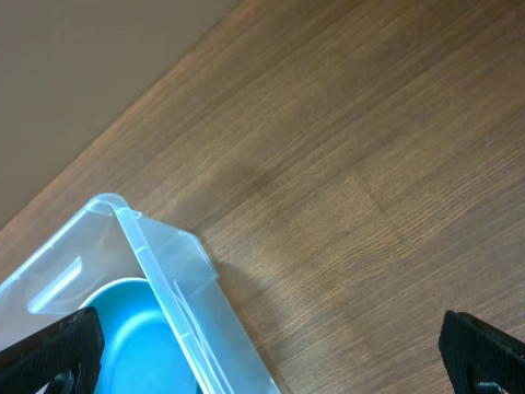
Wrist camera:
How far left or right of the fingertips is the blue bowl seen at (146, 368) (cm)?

14.6 centimeters left.

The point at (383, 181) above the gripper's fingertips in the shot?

Yes.

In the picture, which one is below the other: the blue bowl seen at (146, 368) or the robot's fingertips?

The blue bowl seen at (146, 368).

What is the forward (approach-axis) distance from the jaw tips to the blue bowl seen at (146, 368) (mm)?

195 millimeters.

